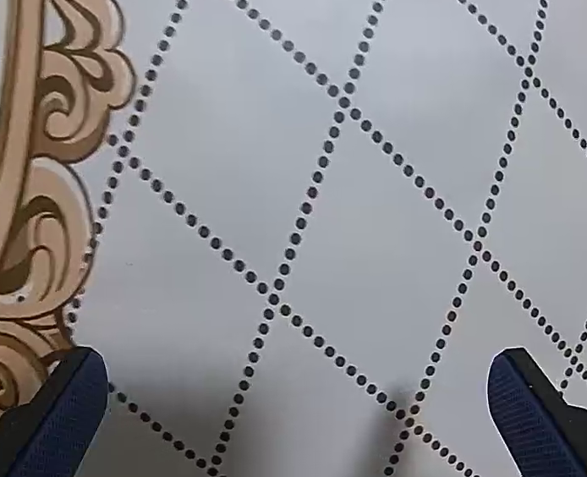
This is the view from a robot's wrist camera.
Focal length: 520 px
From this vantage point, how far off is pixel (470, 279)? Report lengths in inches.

Close to 6.6 inches.

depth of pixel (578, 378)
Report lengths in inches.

Roughly 6.9 inches from the viewpoint.

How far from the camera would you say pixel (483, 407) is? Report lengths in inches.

Approximately 6.8 inches.

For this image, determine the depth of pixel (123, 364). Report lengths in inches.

I'd say 6.1 inches.

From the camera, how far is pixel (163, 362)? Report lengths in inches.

Roughly 6.2 inches from the viewpoint.

